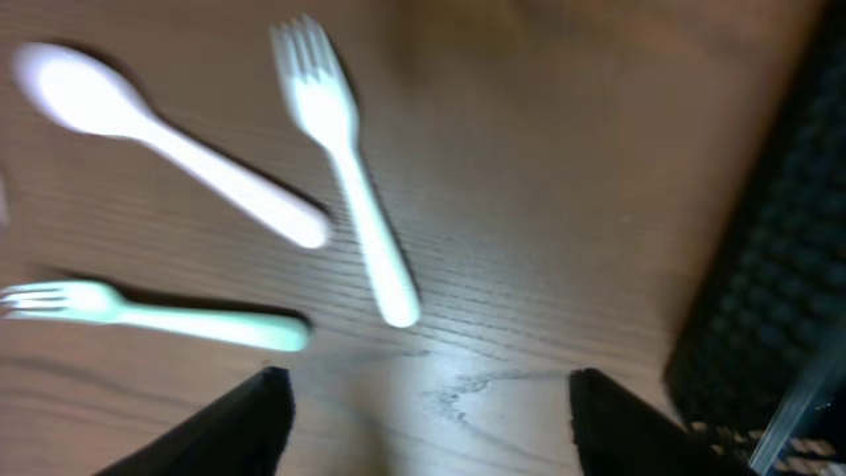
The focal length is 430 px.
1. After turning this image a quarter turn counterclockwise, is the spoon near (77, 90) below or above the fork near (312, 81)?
Below.
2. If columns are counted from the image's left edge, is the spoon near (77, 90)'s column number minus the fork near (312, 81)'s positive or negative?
Negative.
